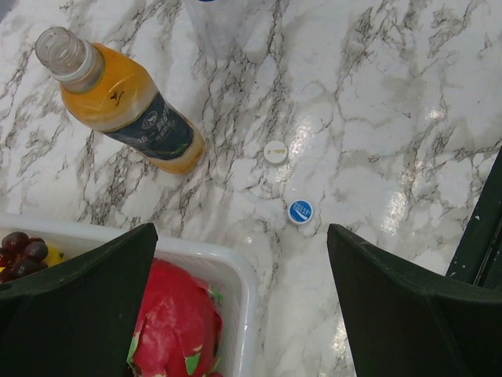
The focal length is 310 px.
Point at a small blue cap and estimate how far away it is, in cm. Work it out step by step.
Pixel: (300, 212)
Endpoints: (288, 212), (312, 212)
Apparent size = 312 - 288 = 24 px
Physical size ≈ 2.8 cm
Depth = focal length · physical size / apparent size = 310 · 2.8 / 24 = 36.2 cm
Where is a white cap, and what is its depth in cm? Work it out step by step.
Pixel: (276, 149)
Endpoints: (263, 152), (287, 152)
Apparent size = 287 - 263 = 24 px
Physical size ≈ 2.8 cm
Depth = focal length · physical size / apparent size = 310 · 2.8 / 24 = 36.2 cm
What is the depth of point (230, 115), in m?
0.395
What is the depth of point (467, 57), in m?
0.371
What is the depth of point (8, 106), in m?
0.438
